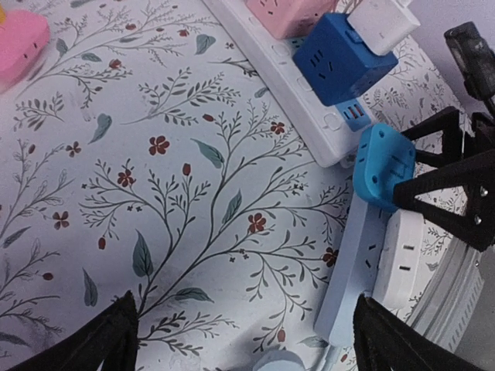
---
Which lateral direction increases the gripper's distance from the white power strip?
left
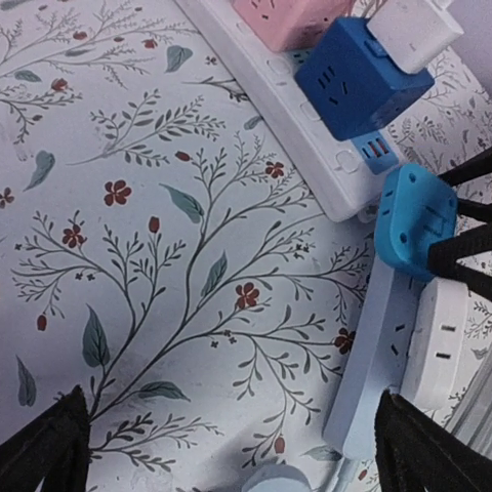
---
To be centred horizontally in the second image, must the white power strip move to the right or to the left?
left
